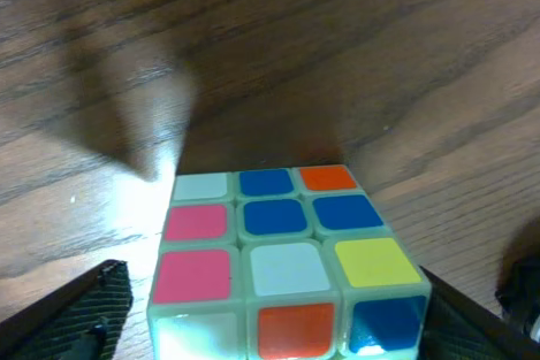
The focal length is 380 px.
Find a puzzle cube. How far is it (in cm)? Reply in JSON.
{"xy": [293, 295], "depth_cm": 7.2}
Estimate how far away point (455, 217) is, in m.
0.138
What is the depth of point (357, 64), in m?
0.111
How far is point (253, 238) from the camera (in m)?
0.088
